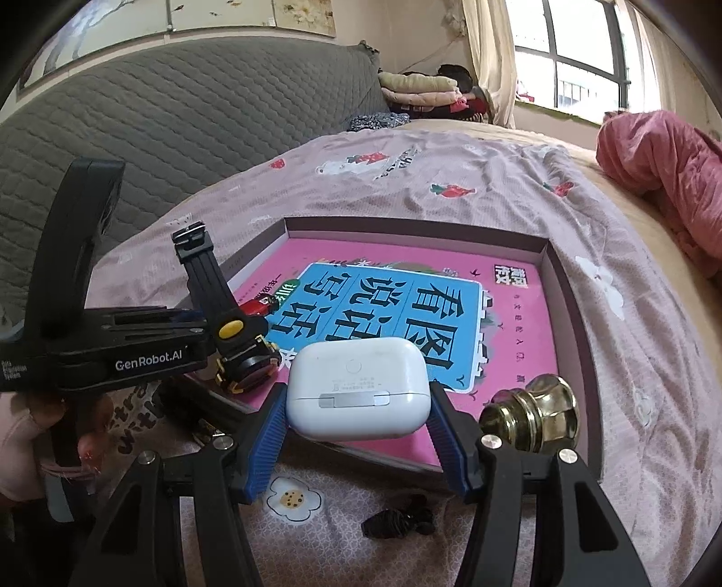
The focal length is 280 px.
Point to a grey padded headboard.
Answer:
[158,113]

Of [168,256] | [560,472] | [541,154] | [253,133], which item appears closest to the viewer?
[560,472]

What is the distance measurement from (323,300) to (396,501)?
0.165 metres

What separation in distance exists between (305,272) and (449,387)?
18.0 cm

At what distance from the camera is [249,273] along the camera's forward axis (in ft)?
0.920

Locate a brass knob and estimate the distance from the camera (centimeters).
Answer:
(533,413), 8.7 centimeters

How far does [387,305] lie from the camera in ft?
0.714

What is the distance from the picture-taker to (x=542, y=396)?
0.306ft

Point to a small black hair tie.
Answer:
(397, 519)

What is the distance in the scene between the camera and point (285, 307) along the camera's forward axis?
0.233m

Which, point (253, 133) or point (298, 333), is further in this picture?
point (253, 133)

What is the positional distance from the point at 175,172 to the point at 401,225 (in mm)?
668

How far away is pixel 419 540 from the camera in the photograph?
102 millimetres

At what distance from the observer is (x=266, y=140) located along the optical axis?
78.6 centimetres

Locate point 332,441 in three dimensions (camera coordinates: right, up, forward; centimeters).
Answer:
(-1.0, -5.0, 10.2)

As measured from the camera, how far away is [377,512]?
11.5 cm

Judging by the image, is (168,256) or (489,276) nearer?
(489,276)

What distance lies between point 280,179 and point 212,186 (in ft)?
0.902

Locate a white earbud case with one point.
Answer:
(357, 389)

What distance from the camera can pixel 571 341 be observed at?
0.470ft

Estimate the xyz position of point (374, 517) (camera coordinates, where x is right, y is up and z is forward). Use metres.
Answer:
(0.008, -0.100, 0.111)
